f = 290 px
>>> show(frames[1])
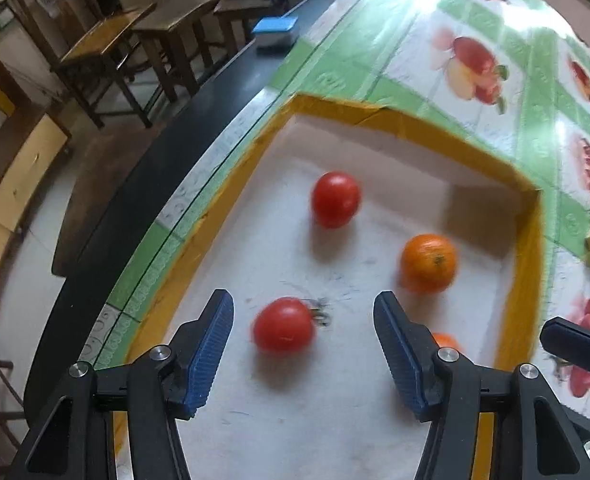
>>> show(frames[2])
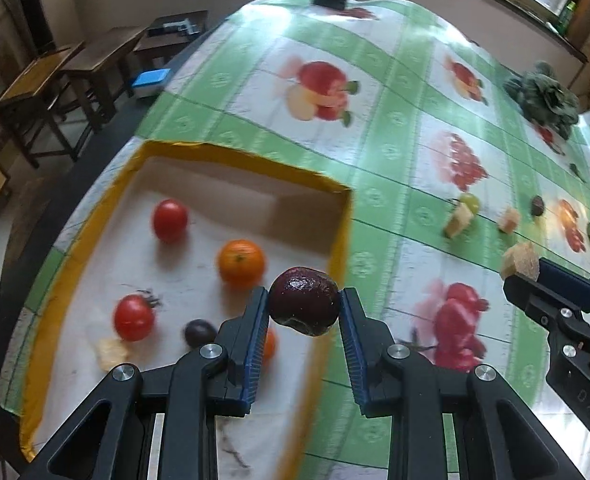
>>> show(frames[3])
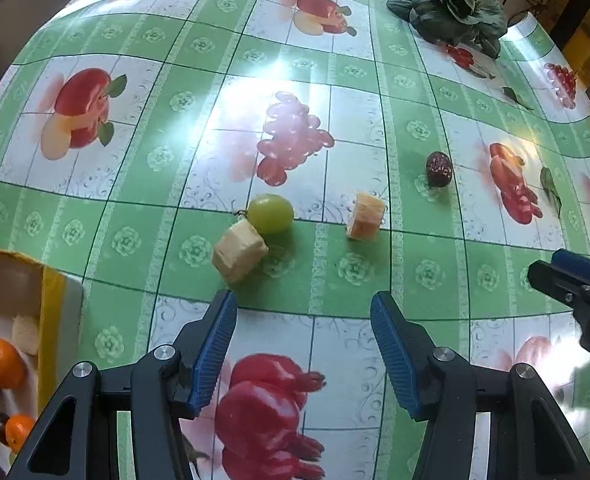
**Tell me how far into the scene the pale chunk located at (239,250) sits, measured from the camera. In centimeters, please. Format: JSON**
{"estimate_cm": 14.8}

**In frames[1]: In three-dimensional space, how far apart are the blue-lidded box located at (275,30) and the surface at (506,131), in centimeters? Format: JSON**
{"estimate_cm": 24.4}

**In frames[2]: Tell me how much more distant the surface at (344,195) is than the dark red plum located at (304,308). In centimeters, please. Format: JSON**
{"estimate_cm": 10.9}

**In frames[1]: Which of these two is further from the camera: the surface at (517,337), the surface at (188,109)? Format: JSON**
{"estimate": "surface at (188,109)"}

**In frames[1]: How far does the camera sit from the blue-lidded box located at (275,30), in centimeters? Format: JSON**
{"estimate_cm": 23.3}

